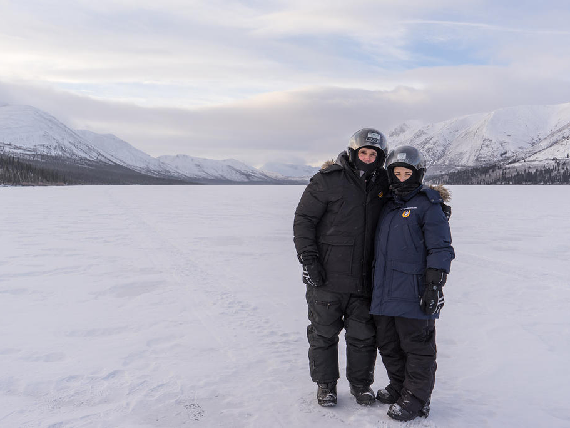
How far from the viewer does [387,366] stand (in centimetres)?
384

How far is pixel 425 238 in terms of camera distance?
3.47 metres

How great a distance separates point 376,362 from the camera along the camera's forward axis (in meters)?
4.71

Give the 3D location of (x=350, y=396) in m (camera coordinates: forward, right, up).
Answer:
(3.96, 0.62, -1.73)

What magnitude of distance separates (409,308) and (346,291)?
551mm

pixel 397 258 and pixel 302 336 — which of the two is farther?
pixel 302 336

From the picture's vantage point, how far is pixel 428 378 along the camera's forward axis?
3575 millimetres

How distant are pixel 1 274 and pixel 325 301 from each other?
7.19 m

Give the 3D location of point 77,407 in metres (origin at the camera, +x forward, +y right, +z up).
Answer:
(3.57, -1.78, -1.66)

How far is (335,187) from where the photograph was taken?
12.2ft

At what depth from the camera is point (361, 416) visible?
360cm

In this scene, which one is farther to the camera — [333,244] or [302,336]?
[302,336]

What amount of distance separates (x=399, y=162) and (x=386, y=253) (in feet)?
2.59

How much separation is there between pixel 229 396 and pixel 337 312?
4.12ft

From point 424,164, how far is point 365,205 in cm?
61

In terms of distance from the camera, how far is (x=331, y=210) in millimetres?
3746

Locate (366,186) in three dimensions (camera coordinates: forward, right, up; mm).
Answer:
(3766, 739, 248)

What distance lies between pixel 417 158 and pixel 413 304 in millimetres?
1242

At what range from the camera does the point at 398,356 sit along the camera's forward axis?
379cm

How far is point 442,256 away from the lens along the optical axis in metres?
3.37
